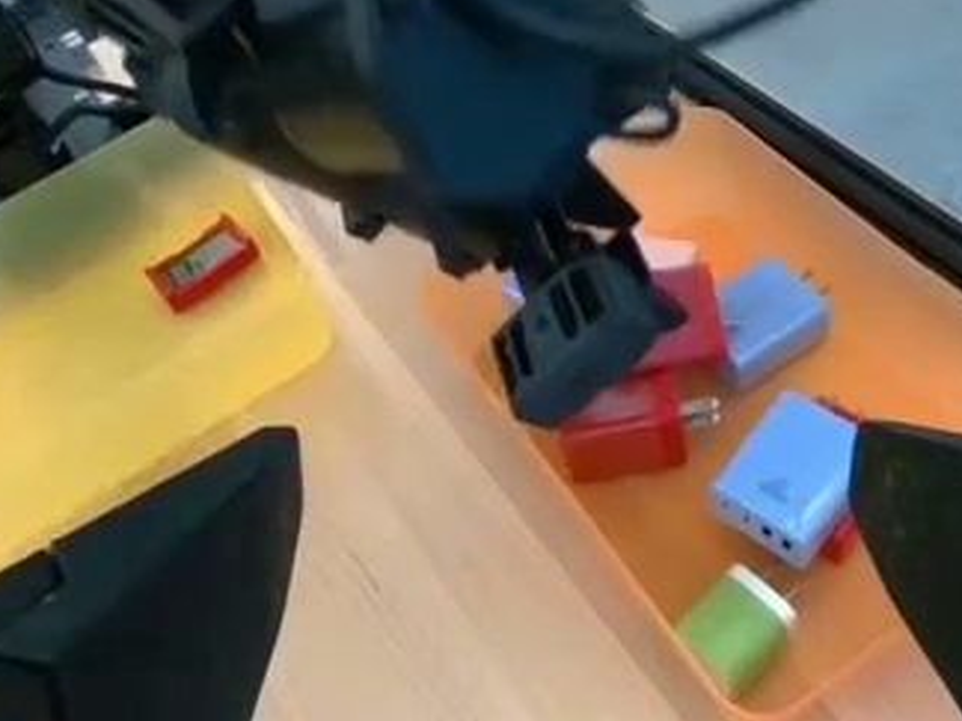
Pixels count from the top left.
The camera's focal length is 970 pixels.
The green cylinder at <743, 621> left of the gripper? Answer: No.
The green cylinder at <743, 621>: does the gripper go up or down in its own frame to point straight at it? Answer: Down.
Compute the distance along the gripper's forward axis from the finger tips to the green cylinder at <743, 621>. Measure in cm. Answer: 21.0 cm.
